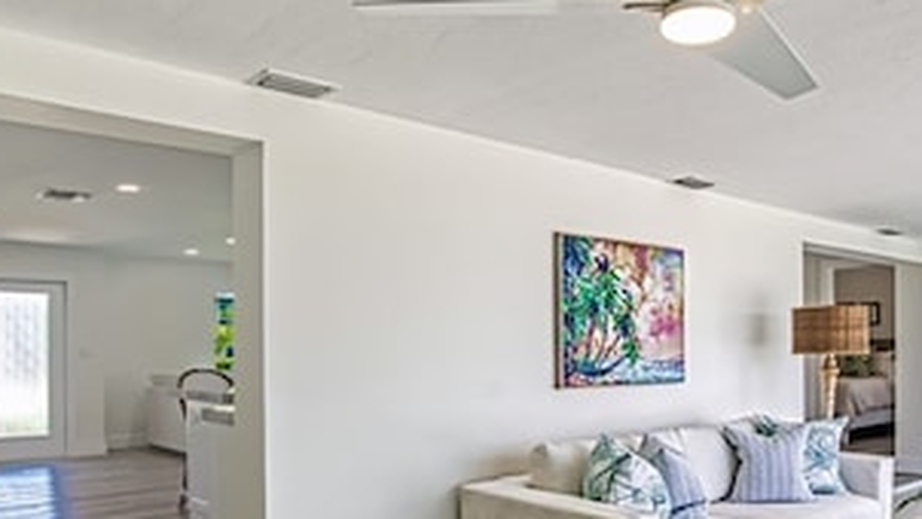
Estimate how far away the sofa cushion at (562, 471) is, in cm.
394.1
